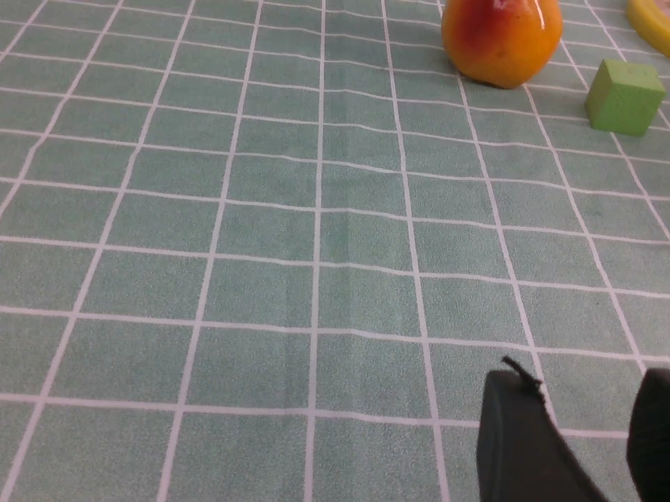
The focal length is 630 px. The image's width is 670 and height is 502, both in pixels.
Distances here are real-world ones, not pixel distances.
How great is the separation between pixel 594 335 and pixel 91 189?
256mm

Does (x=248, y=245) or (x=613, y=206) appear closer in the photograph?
(x=248, y=245)

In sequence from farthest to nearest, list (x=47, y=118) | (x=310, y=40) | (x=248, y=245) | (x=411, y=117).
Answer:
(x=310, y=40), (x=411, y=117), (x=47, y=118), (x=248, y=245)

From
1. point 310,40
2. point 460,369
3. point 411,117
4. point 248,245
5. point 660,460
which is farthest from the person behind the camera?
point 310,40

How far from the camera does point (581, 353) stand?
11.23 inches

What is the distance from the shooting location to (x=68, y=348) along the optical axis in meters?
0.249

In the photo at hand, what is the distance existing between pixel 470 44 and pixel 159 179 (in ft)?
0.750

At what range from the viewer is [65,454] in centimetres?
21.8

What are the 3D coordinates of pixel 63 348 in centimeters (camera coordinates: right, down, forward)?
(-10.7, 3.8, 24.9)

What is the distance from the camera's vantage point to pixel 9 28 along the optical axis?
43.0cm

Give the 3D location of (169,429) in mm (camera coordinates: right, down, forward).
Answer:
(-60, 65, 230)

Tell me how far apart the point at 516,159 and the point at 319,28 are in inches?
7.77

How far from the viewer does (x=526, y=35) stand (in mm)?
414

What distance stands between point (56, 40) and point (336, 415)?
332mm

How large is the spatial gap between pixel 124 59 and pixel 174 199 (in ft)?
0.492

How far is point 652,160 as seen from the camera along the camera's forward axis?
1.374 ft

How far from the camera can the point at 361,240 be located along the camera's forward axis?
0.321 metres

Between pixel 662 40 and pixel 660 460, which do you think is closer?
pixel 660 460

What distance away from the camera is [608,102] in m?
0.421

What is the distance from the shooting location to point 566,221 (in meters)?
0.357

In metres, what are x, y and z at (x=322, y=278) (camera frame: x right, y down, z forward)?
(-0.006, 0.013, 0.297)

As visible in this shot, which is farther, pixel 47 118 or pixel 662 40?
pixel 662 40

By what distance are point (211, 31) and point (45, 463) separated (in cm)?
34.6
